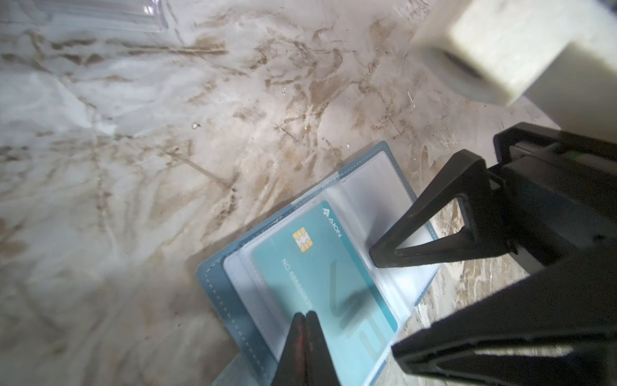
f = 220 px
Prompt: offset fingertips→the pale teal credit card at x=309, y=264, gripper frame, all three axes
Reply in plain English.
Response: Roughly 0.3 cm to the right, 0.6 cm up and 2.8 cm forward.

